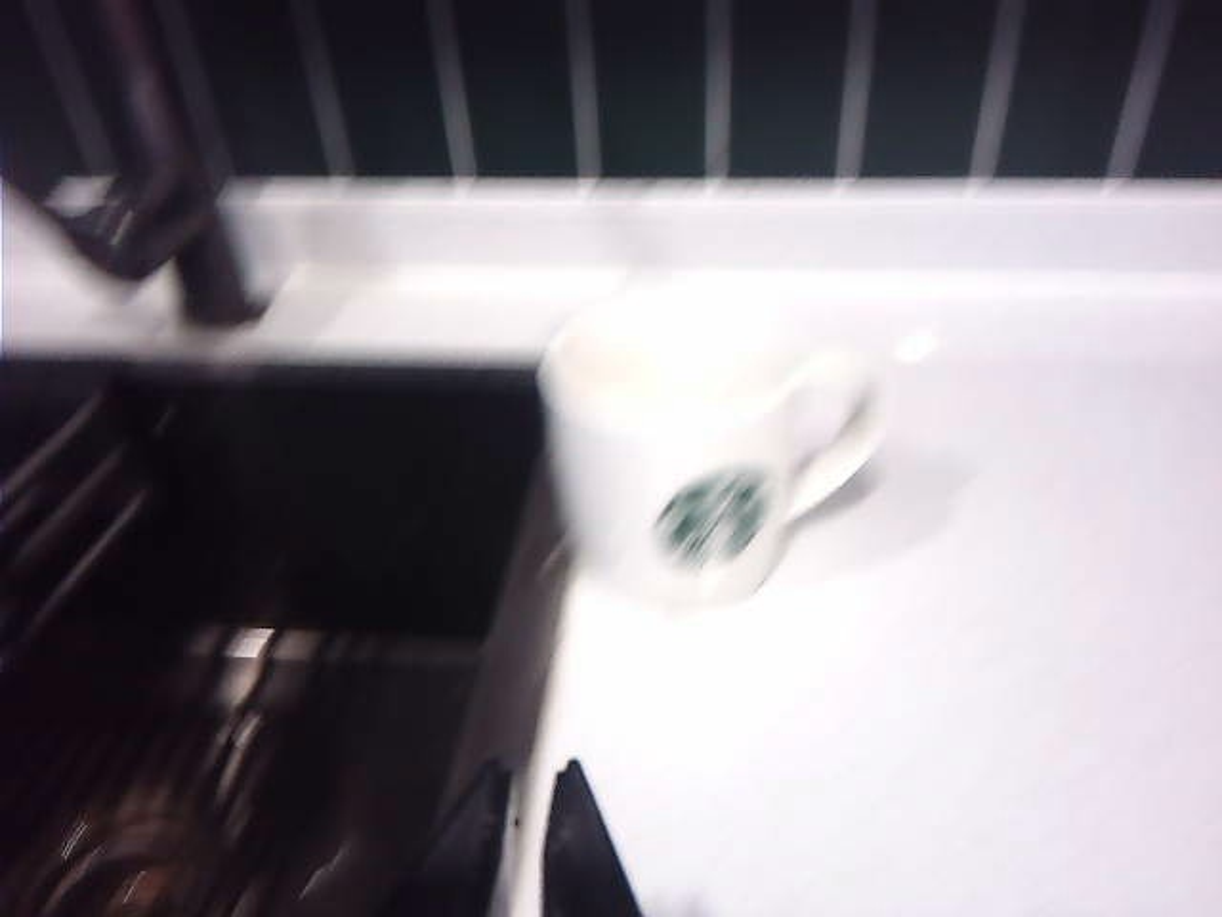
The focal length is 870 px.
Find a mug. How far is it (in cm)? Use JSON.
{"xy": [684, 478], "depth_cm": 26.9}
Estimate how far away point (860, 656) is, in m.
0.29
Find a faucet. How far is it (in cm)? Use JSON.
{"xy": [155, 218], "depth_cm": 44.2}
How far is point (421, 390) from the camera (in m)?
0.45
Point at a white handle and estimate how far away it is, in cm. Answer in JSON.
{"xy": [829, 371], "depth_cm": 31.1}
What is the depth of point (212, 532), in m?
0.48
